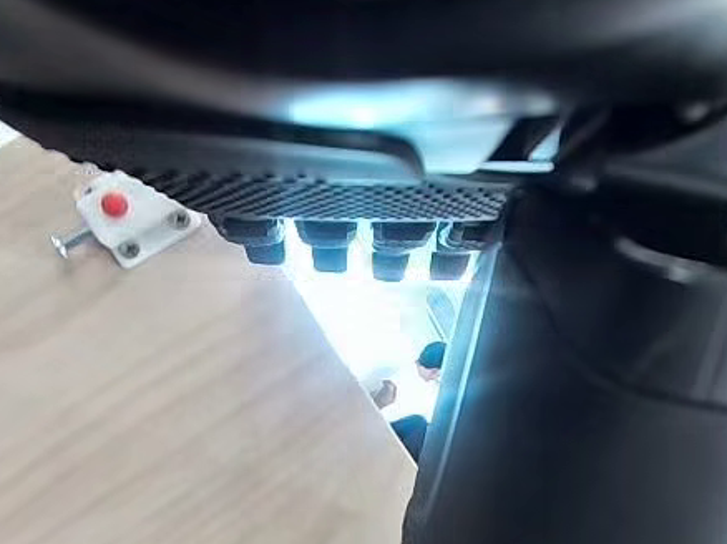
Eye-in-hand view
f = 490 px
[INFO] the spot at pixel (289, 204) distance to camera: 7.7 centimetres
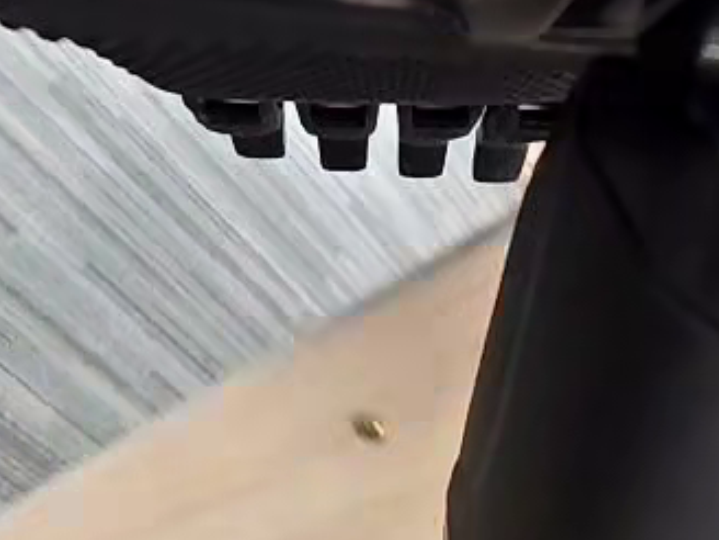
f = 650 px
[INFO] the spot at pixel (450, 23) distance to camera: 5.2 centimetres
